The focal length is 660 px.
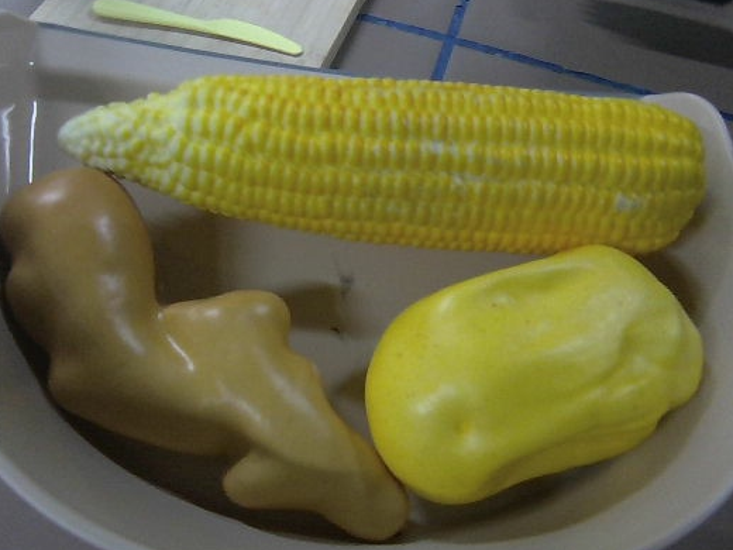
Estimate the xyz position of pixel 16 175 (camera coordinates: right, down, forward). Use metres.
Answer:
(-0.101, -0.029, 0.189)

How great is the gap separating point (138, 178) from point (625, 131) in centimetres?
13.2

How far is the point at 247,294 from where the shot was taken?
6.59 inches

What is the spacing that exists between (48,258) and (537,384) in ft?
0.40

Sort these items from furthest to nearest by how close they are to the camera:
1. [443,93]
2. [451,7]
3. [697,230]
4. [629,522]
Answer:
[451,7]
[697,230]
[443,93]
[629,522]

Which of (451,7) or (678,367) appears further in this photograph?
(451,7)

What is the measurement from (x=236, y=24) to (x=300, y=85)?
41.2cm

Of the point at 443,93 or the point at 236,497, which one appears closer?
the point at 236,497

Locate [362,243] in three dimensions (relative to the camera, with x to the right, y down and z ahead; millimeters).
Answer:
(-1, -10, 212)

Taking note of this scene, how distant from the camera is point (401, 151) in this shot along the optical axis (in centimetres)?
17.3

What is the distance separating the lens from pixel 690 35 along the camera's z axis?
2.014 ft

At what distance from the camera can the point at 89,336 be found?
154 millimetres

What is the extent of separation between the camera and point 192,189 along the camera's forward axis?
0.18m

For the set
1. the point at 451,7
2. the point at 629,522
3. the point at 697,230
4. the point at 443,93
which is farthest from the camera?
the point at 451,7

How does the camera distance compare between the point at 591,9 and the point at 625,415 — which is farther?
the point at 591,9

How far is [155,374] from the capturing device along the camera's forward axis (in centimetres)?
15.4

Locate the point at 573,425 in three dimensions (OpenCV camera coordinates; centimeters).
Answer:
(4.9, 3.5, 15.5)

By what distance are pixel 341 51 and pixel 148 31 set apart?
0.521 ft

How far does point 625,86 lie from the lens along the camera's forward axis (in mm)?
573

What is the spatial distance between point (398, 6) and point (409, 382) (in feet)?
1.70

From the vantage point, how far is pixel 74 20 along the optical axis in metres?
0.54

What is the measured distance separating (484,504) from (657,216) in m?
0.09

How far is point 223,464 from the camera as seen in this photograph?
0.17 m
